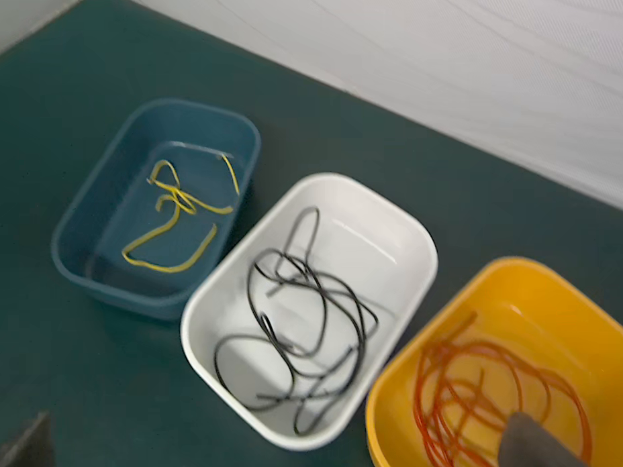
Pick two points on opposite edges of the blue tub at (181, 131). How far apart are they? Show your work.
Real size ≈ 25.5 cm
Edge pixels: (100, 300), (225, 110)
Apparent size = √((225 − 100)² + (300 − 110)²) = 227 px
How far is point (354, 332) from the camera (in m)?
0.46
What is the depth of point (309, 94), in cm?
68.0
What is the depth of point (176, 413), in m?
0.41
